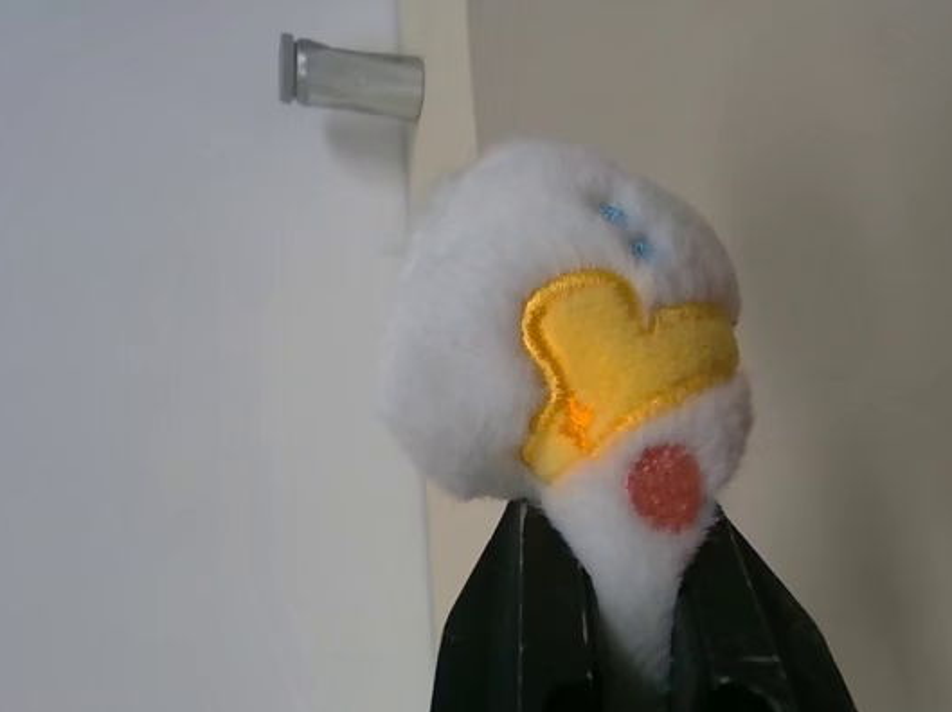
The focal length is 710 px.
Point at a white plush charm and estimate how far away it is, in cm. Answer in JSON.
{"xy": [560, 304], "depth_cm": 7.1}
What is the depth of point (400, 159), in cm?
59.3
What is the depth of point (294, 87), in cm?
51.0
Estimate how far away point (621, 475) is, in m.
0.068
